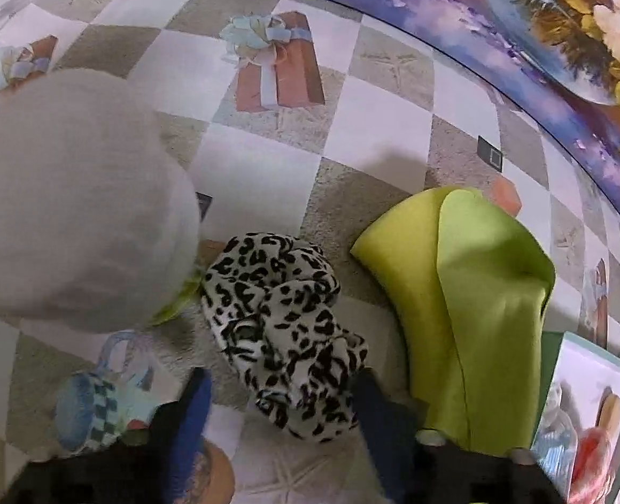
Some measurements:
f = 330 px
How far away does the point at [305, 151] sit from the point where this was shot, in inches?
6.6 in from the camera.
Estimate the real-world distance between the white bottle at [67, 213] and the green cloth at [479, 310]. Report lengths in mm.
~141 mm
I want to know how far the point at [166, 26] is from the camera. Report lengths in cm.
The camera is 16.6 cm from the point at [166, 26].
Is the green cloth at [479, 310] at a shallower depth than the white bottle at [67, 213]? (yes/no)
no
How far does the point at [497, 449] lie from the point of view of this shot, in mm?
Looks like 102 mm.
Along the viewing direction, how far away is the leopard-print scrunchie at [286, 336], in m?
Roughly 0.112 m.
